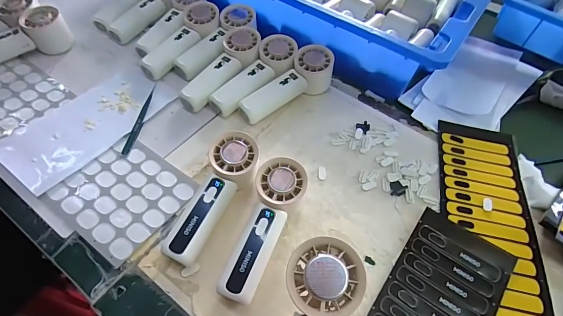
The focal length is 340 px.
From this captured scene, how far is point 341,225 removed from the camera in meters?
0.407

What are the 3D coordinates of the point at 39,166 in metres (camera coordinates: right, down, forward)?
(-0.308, 0.011, 0.432)

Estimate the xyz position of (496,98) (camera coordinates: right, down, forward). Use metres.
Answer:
(0.361, -0.100, 0.572)

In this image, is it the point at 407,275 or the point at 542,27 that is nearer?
the point at 407,275

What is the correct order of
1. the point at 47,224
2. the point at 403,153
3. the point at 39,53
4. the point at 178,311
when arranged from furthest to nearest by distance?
the point at 39,53, the point at 403,153, the point at 47,224, the point at 178,311

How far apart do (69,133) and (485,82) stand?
0.681 metres

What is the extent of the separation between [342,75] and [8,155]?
49.8 centimetres

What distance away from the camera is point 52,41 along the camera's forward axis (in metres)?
0.569

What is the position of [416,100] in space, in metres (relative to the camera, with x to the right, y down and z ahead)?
(0.219, -0.094, 0.553)

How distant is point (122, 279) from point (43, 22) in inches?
17.93

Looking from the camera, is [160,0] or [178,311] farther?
[160,0]

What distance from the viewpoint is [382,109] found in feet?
1.758

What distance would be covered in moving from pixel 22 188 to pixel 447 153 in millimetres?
557

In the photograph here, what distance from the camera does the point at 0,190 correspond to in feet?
1.369

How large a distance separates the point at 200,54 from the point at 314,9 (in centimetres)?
19.3

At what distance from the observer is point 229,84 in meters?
0.510

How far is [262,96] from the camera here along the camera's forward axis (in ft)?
1.611

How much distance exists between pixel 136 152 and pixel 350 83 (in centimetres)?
35.4

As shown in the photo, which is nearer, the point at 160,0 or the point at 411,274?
the point at 411,274

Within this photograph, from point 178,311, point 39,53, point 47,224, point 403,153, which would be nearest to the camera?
point 178,311

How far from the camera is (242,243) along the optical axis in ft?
1.150

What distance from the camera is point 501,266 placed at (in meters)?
0.374

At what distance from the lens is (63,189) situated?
1.365 ft
